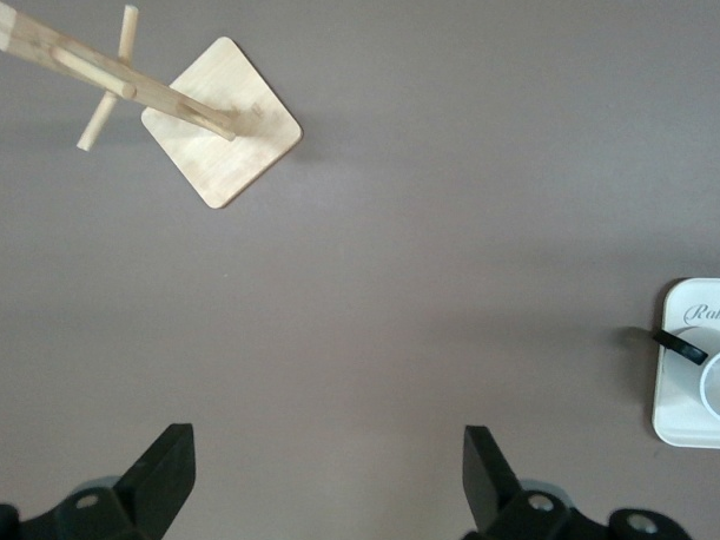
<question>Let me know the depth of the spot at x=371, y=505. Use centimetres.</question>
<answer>Approx. 65.0 centimetres</answer>
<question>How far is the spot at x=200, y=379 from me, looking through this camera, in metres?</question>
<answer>Approx. 0.653 metres</answer>
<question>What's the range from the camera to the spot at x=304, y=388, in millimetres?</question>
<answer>Approx. 638 millimetres</answer>
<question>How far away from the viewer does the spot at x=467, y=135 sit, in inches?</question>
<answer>Approx. 22.5 inches</answer>
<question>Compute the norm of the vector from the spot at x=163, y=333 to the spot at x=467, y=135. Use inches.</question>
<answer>Approx. 19.5 inches</answer>
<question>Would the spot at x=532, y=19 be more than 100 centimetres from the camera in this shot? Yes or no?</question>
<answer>No</answer>
